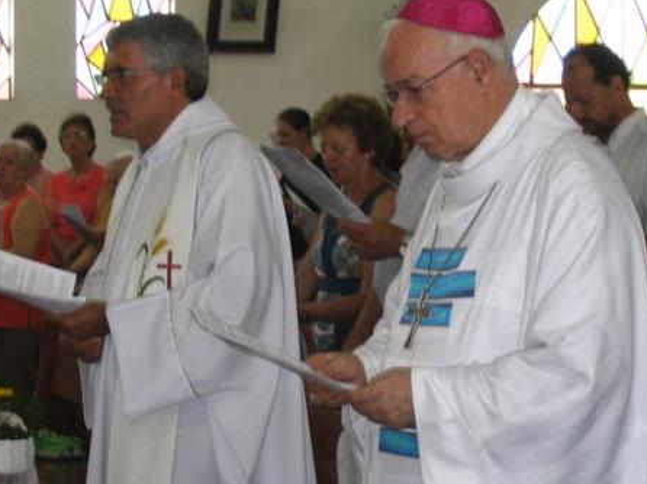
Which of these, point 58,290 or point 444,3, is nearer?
point 444,3

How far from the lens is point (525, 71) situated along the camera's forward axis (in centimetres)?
1305

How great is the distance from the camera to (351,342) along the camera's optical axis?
553 centimetres

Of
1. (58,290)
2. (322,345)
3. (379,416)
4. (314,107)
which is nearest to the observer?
(379,416)

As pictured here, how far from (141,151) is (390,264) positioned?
4.52ft

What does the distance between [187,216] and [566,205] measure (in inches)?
58.9

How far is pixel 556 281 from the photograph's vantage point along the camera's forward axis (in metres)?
2.75

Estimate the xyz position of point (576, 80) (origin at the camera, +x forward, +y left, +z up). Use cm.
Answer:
(610, -96, 61)

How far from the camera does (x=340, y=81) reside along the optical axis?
12674mm

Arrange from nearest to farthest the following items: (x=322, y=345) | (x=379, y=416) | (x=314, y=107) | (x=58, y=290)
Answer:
(x=379, y=416)
(x=58, y=290)
(x=322, y=345)
(x=314, y=107)

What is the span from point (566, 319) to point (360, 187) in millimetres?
2974

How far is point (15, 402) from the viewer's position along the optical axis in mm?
4906

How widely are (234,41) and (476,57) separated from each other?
9620 millimetres

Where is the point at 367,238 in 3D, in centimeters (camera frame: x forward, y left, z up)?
(507, -14, 1)

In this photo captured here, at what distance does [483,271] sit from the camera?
2927 mm

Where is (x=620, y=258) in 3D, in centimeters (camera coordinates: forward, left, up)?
(276, -51, -3)

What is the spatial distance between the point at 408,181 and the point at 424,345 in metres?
2.60

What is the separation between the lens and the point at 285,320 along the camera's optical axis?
4054 mm

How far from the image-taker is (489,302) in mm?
2894

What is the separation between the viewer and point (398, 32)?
9.79 feet

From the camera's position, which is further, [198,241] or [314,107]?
[314,107]

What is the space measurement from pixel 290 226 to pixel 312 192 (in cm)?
351

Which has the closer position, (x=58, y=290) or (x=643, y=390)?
(x=643, y=390)
